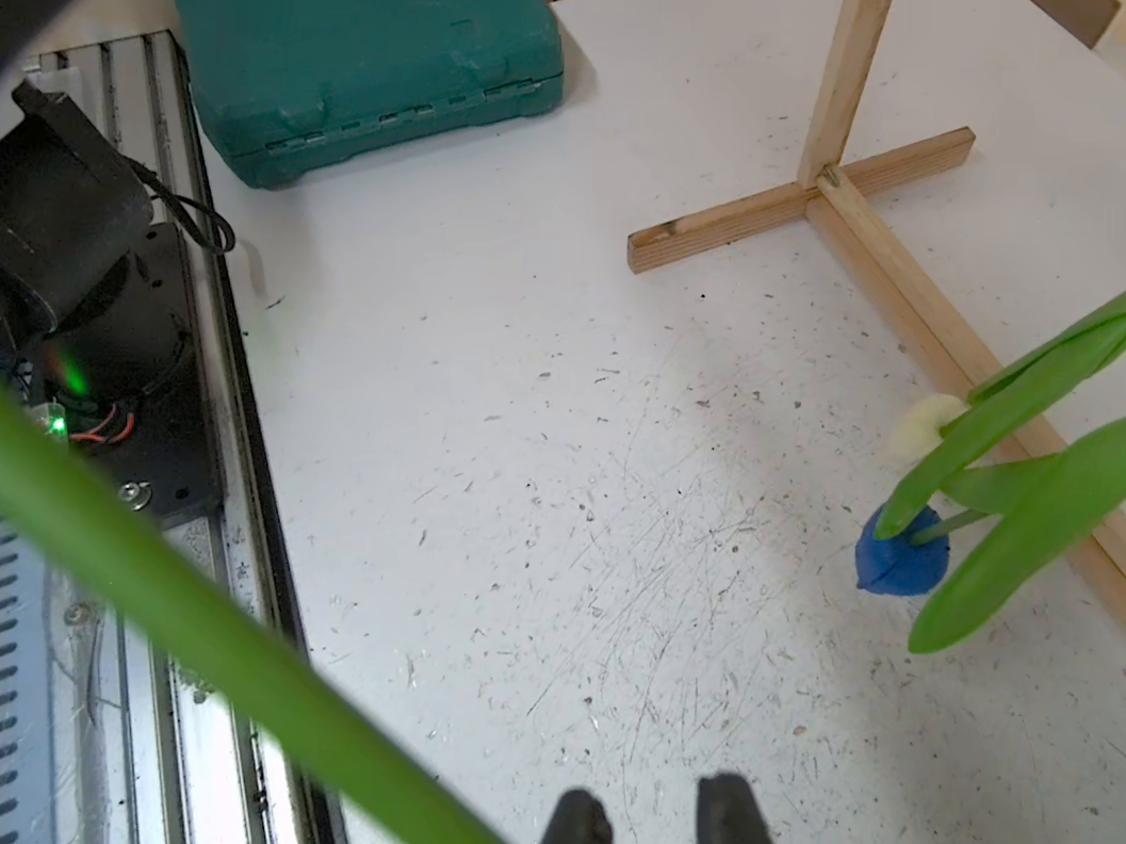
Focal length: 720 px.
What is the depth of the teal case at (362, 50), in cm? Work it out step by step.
True span ≈ 24.3 cm
Opposite edges: (190, 82), (553, 16)
Span in pixels = √((553 − 190)² + (82 − 16)²) = 369 px
Distance = focal length × true span / span in pixels = 720 × 24.3 / 369 = 47.4 cm
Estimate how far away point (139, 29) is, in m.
0.55
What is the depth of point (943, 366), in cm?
41.0
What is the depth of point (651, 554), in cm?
36.6
